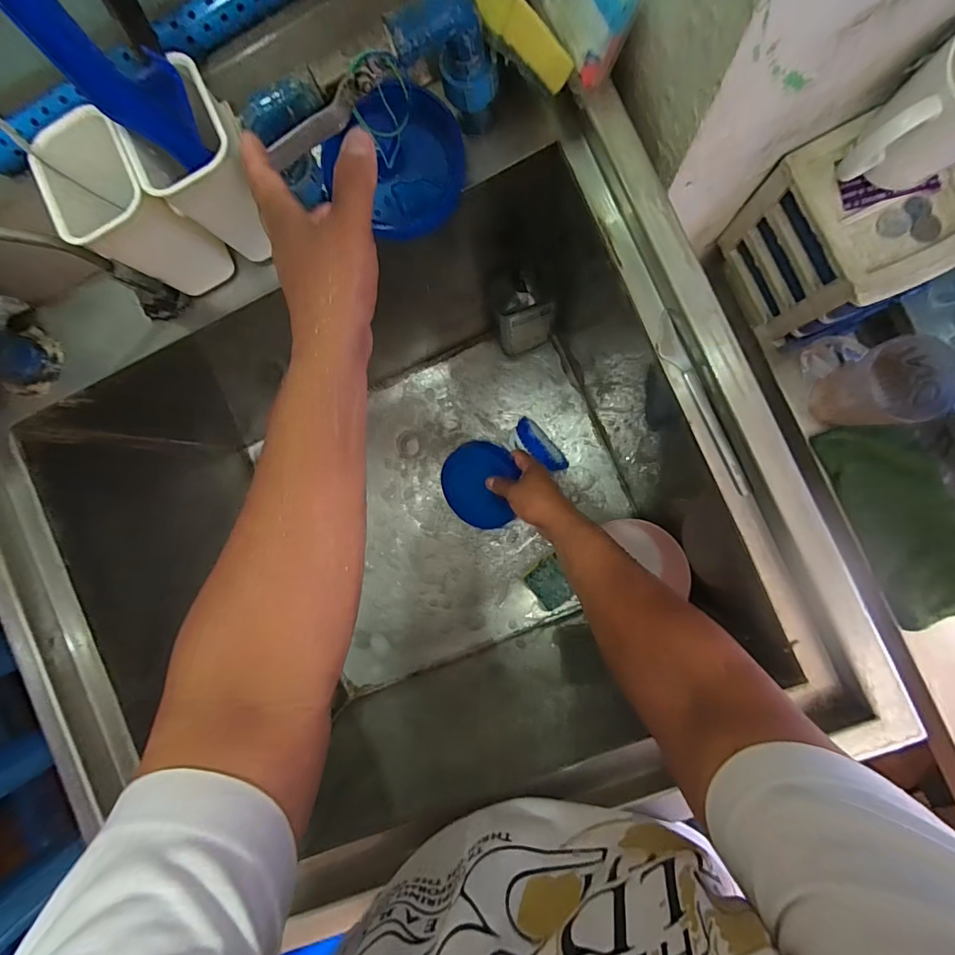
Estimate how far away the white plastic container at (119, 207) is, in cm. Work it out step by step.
Endpoints: (46, 128), (201, 295)
Actual span ≈ 19.5 cm
Span in the image = √((201 - 46)² + (295 - 128)²) = 228 px
Focal length ≈ 440 px
Depth = focal length · actual span / span in the image = 440 · 19.5 / 228 = 37.6 cm
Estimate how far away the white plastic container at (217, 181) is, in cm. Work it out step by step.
Endpoints: (168, 52), (257, 263)
Actual span ≈ 18.7 cm
Span in the image = √((257 - 168)² + (263 - 52)²) = 229 px
Depth = focal length · actual span / span in the image = 440 · 18.7 / 229 = 35.9 cm
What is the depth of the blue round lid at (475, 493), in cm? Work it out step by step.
Endpoints: (482, 440), (483, 530)
Actual span ≈ 12.4 cm
Span in the image = √((483 - 482)² + (530 - 440)²) = 90 px
Depth = focal length · actual span / span in the image = 440 · 12.4 / 90 = 60.6 cm
